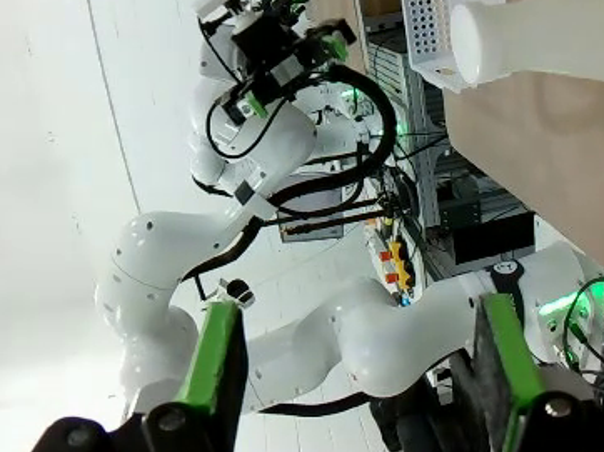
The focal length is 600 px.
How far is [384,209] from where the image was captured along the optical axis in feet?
7.311

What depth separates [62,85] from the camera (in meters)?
3.972

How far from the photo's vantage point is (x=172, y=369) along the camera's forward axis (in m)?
0.841

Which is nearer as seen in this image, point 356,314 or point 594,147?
point 594,147

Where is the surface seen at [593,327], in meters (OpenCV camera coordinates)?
(0.441, 0.163, 0.846)

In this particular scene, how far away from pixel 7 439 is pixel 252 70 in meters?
3.664

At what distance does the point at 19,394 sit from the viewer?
3762mm

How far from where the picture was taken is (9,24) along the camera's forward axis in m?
3.726

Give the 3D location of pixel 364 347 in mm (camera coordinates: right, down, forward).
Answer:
(86, 172, 839)

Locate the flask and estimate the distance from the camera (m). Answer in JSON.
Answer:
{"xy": [581, 27], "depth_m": 0.311}

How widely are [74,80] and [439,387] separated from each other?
3.105m

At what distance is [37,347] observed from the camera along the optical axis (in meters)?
4.182

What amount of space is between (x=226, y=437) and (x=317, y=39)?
0.512m

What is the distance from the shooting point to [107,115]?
13.503ft

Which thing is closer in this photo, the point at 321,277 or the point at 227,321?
the point at 227,321

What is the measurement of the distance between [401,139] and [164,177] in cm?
281.2

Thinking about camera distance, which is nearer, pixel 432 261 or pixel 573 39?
pixel 573 39

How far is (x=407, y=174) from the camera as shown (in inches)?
78.57
